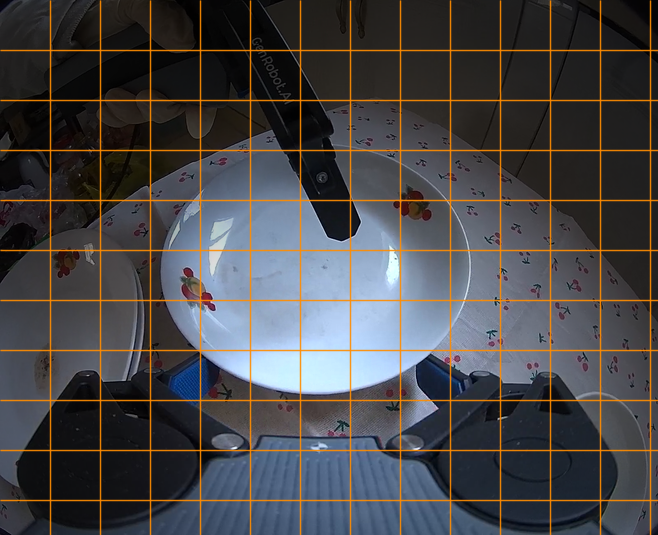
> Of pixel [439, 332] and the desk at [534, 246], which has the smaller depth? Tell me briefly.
Pixel [439, 332], I think.
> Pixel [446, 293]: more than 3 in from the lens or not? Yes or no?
Yes
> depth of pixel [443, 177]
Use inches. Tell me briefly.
Roughly 9.7 in from the viewpoint.
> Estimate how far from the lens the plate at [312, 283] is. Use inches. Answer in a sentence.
It's roughly 7.4 in from the lens.
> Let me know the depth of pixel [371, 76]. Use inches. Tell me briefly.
Maybe 22.7 in.
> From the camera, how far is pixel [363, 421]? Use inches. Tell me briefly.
Approximately 5.6 in.
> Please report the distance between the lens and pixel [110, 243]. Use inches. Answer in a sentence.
The depth is 6.4 in.
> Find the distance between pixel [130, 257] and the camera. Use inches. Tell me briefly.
Roughly 8.0 in.
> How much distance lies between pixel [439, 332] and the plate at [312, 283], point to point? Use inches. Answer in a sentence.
That's roughly 3.3 in.
